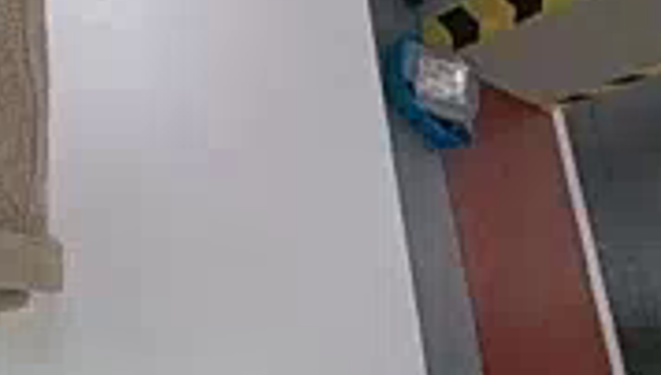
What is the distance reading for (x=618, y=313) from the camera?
2.948 meters

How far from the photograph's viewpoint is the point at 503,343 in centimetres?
225.5

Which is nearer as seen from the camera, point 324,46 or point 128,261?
point 128,261

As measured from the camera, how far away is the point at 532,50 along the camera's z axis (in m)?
2.401

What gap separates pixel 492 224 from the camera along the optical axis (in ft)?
7.884

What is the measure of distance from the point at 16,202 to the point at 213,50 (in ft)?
0.484

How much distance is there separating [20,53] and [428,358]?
1.774 m

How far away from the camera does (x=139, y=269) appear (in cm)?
29.6

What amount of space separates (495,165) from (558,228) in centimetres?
40.3

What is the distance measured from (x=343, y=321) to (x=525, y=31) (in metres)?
2.041

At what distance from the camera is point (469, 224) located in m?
2.295

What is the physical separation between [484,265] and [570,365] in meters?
0.504

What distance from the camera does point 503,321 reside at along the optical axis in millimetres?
2290

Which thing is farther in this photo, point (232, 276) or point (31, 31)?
point (232, 276)

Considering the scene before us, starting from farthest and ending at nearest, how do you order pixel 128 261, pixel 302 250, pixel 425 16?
1. pixel 425 16
2. pixel 302 250
3. pixel 128 261

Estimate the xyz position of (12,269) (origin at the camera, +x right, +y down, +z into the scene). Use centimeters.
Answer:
(-9.2, 2.4, 22.7)

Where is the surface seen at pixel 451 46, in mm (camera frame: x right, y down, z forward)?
(337, -402, 2313)

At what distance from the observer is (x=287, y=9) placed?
0.417 metres

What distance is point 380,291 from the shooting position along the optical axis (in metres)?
0.407

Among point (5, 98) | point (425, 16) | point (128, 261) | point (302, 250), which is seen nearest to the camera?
point (5, 98)

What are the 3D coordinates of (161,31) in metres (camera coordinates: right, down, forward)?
(-0.073, -0.067, 0.341)

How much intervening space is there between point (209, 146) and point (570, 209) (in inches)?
106.79
